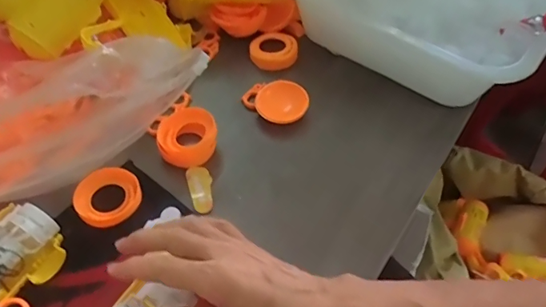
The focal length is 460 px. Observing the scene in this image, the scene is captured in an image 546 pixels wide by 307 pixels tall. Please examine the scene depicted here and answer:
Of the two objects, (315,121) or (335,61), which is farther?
(335,61)

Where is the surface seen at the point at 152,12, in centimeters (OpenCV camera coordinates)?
(-14.2, -16.6, 53.7)

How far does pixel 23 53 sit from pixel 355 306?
40.9 cm

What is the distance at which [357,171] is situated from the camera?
0.46 m

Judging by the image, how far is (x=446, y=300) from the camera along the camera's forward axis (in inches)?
12.22

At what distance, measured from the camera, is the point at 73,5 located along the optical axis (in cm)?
46.9

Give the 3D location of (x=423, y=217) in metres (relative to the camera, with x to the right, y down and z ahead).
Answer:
(0.228, 0.098, 0.694)

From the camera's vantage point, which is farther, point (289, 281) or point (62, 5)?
point (62, 5)

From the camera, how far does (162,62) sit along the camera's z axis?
0.40 metres

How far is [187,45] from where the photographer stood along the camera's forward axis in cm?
53.3

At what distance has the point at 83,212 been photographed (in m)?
0.41

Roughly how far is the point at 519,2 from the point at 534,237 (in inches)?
26.37

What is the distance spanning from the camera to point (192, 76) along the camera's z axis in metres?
0.40

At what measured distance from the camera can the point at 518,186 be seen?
1047 millimetres

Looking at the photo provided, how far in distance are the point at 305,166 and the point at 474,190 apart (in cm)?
79.5

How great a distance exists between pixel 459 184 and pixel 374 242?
773 mm

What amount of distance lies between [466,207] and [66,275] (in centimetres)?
96.4

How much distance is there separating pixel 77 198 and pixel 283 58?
0.882 ft

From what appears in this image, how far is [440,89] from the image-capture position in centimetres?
49.1

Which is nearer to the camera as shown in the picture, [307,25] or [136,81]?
[136,81]

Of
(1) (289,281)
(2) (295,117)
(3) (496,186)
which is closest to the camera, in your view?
(1) (289,281)

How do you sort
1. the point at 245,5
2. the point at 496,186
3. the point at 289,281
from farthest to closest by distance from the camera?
the point at 496,186
the point at 245,5
the point at 289,281

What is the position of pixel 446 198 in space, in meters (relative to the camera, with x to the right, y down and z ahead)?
(0.429, 0.112, 1.133)
